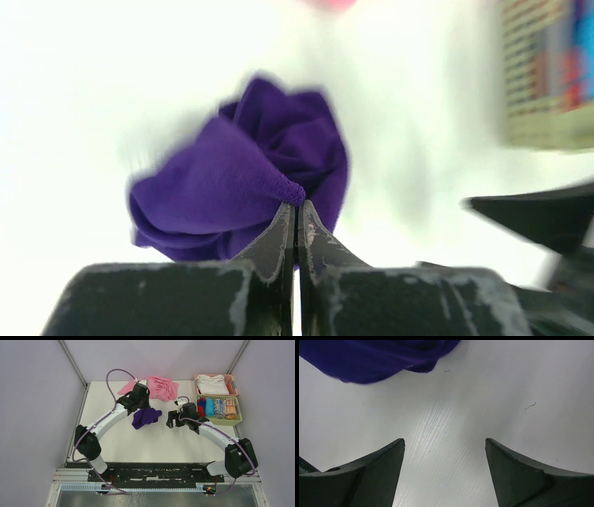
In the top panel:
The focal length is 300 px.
Report the depth value at the heaped purple towel at pixel <238, 189>. Answer in cm.
19.1
Measure the spot at pixel <525, 251> to the spot at pixel <401, 216>, straight line. Answer in cm.
20.6
farther from camera: the spot at pixel <515, 72> or the spot at pixel <185, 55>?
spot at pixel <515, 72>
How far off is the spot at pixel <578, 116> from whoever took this picture, in cm?
33.1
Camera-wise, the spot at pixel <525, 251> or the spot at pixel <35, 209>, which is closer?
spot at pixel <35, 209>
What is the true 3D distance from the spot at pixel <515, 72> to the heaped purple towel at pixel <238, 189>, in cm?
38.5
The spot at pixel <401, 216> vs the spot at pixel <101, 207>, which is nearer the lens?
spot at pixel <101, 207>
